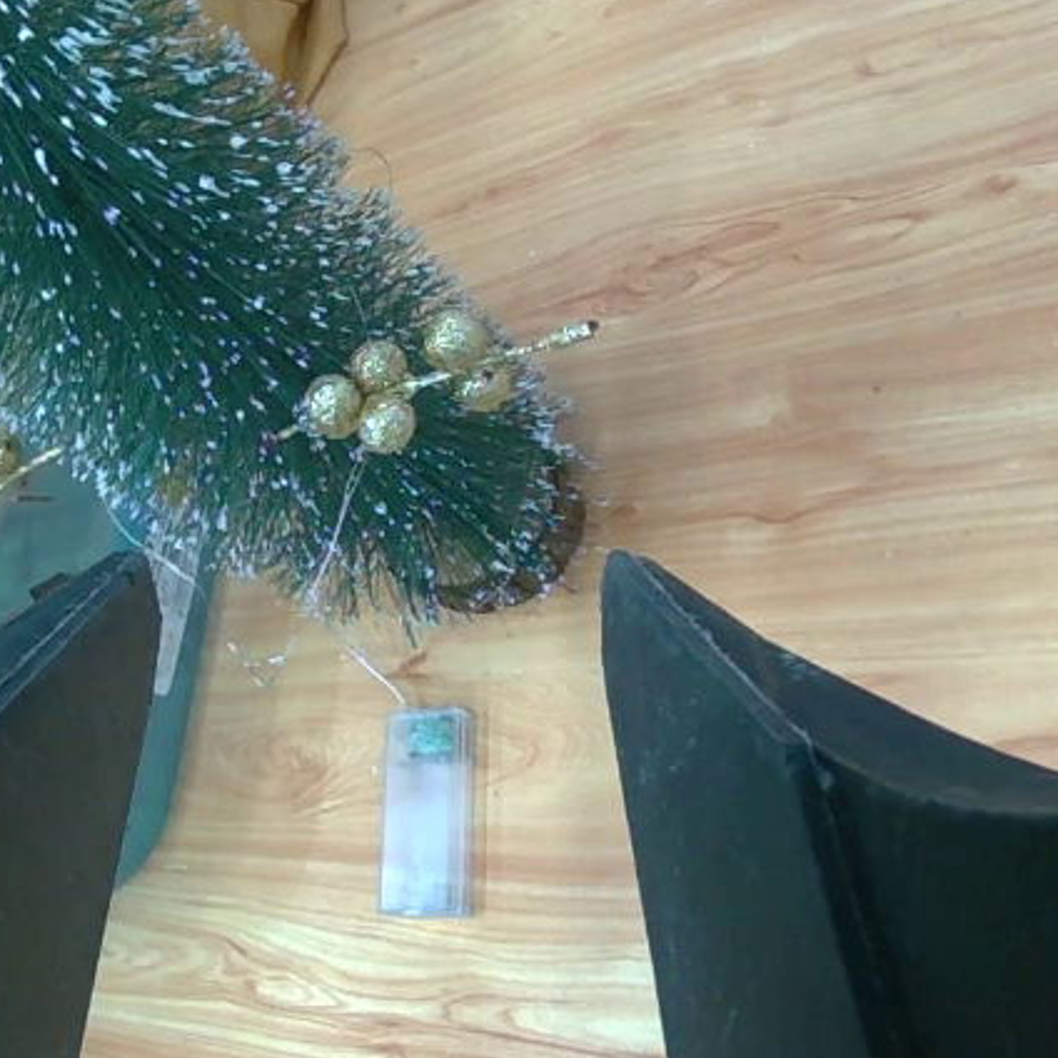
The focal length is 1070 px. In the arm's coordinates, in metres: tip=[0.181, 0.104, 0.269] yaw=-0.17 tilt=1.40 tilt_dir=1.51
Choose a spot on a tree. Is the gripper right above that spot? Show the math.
Tree: pixel (53, 168)
Where the gripper would land: (808, 843)
Error right in the image ~ -0.038 m
Error up in the image ~ 0.074 m
Image right, in the arm's axes = (cos(yaw), sin(yaw)) = (cos(-0.17), sin(-0.17)) = (0.986, -0.169)
Image up, in the arm's axes = (-sin(yaw), cos(yaw)) = (0.169, 0.986)
Move = error right * image right + error up * image up = -0.038 * (0.986, -0.169) + 0.074 * (0.169, 0.986) = (-0.025, 0.079) m
New position = tip + move = (0.181, 0.104) + (-0.025, 0.079) = (0.156, 0.183) m
Length of the move = sqrt((-0.025)**2 + 0.079**2) = 0.083 m
Lined up (within 0.02 m)? 0.083 >= 0.02, so no
